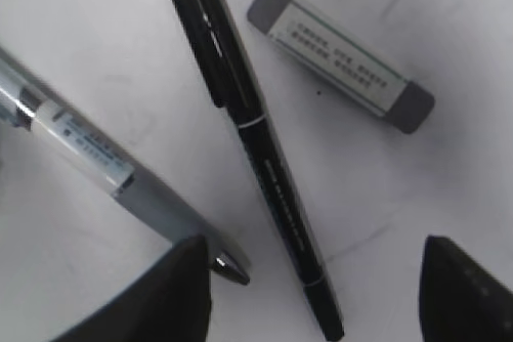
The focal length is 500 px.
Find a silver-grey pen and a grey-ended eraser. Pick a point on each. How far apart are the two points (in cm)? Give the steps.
Silver-grey pen: pixel (98, 167), depth ≈ 16.4 cm
Grey-ended eraser: pixel (339, 57), depth ≈ 15.7 cm
Gap across the image ≈ 8.5 cm
Depth gap = 16.4 - 15.7 = 0.7 cm
Distance = sqrt(gap across the image^2 + depth gap^2) = sqrt(8.5^2 + 0.7^2) = 8.5 cm
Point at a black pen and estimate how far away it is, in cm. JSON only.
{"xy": [256, 141], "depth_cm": 16.2}
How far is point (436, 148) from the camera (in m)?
0.177
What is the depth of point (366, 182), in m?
0.178
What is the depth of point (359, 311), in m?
0.194
